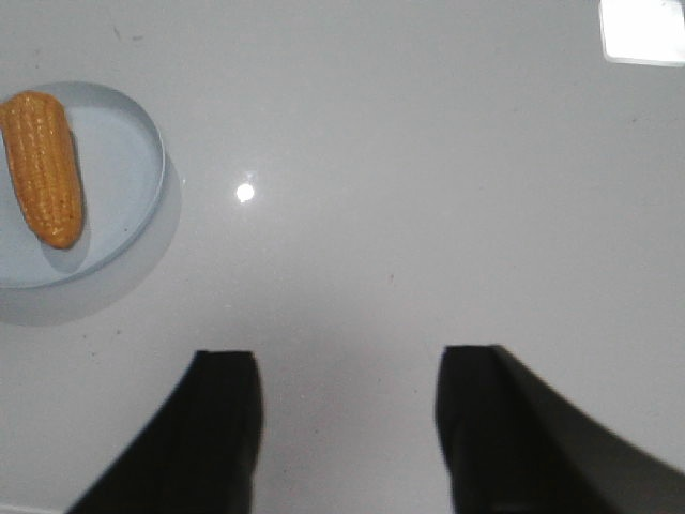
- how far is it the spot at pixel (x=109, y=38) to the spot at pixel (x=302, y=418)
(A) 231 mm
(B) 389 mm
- B
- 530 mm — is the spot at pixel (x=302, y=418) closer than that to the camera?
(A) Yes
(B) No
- A
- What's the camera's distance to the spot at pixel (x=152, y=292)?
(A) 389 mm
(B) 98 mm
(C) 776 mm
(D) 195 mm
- A
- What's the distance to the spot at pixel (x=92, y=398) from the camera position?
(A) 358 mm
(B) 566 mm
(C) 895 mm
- A
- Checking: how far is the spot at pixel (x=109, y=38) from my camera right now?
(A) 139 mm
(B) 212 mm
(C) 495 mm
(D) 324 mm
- C
